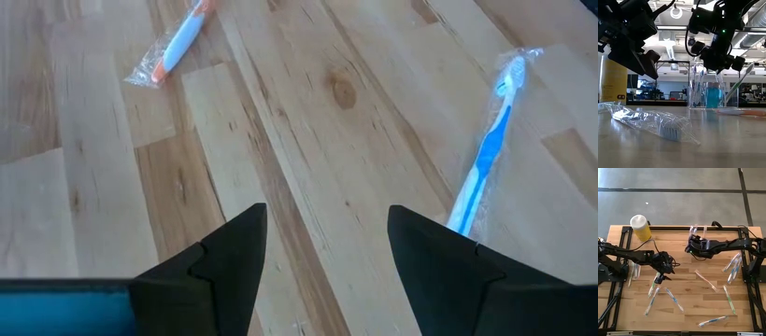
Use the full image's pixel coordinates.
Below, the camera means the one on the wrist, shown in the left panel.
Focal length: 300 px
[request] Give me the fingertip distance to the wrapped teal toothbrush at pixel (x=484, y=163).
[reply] ~0.143 m
